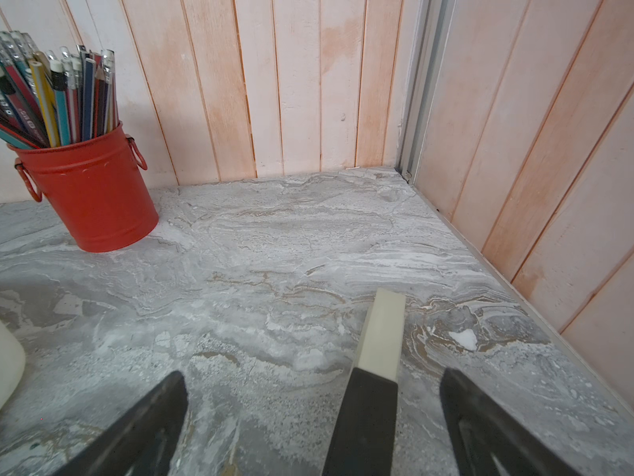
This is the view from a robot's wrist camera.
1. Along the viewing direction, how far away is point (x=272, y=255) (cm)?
30.5 cm
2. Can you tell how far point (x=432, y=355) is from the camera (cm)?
21.4 cm
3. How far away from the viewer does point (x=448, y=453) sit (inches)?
6.5 in
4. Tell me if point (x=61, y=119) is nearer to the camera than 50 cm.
Yes
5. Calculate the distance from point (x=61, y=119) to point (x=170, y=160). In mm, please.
216 mm
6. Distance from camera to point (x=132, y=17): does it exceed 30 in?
No
